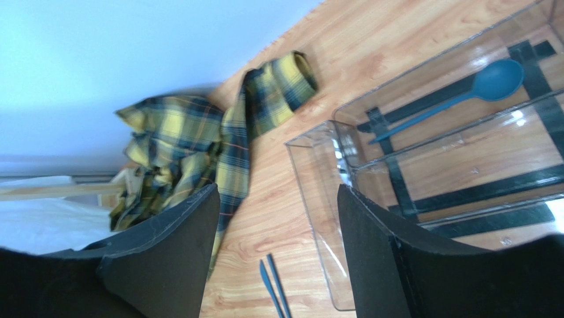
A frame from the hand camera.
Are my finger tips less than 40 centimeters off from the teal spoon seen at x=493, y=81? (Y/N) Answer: Y
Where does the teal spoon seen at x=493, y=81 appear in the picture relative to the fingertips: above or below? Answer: above
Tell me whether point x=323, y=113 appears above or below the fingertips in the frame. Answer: above
